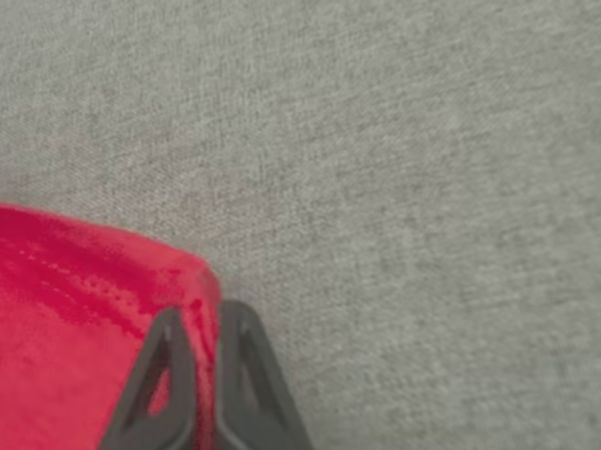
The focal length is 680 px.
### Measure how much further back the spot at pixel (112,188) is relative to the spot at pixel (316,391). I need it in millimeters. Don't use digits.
thirty-six millimetres

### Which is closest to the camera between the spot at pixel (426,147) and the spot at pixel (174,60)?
the spot at pixel (426,147)

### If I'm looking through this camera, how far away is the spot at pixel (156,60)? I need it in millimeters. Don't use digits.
one hundred fifty-three millimetres

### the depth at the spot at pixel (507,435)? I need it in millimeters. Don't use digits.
eighty-eight millimetres

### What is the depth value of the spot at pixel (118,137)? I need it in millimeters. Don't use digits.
one hundred forty millimetres

